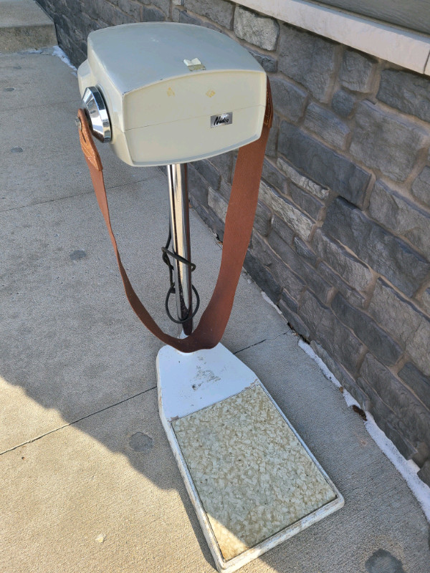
The white motor housing or pixel column 393, row 324: which one is nearer the camera? The white motor housing.
How far would I have to move to get from the stone block @ column 323, row 164 to pixel column 393, row 324 in a straight line? 0.41 metres.
Where along the depth axis is the chrome trim ring, counting from the camera? 1.01 metres.
If I drew a straight line from the chrome trim ring @ column 97, row 114 to the speckled rubber mat @ column 249, row 469, how long would it be? 0.86 metres.
Depth reading at the vibrating belt strap? 1.35 metres.
dist the vibrating belt strap @ column 231, row 236 to the white motor housing @ column 173, row 91? 0.44 metres.
